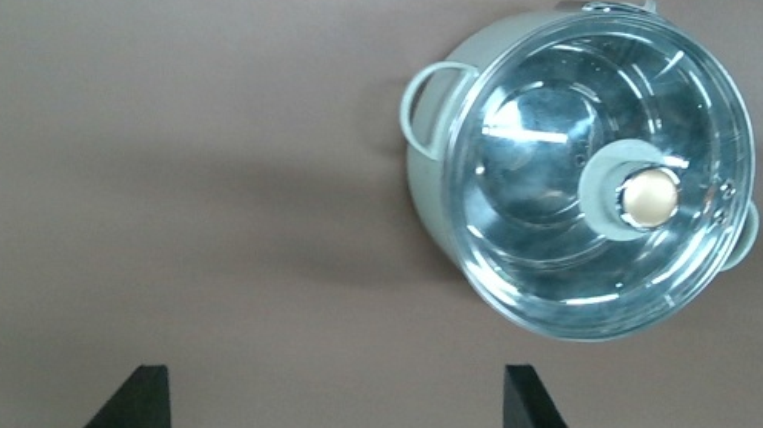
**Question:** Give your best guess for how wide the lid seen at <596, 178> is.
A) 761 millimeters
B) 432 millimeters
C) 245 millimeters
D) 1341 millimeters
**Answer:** C)

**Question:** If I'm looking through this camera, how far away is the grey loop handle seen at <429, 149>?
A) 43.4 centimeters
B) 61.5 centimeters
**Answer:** A)

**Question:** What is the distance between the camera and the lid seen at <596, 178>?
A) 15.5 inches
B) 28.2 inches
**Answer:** A)

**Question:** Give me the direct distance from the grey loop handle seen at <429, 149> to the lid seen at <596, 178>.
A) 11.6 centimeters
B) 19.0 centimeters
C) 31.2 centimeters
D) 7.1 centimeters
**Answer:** A)

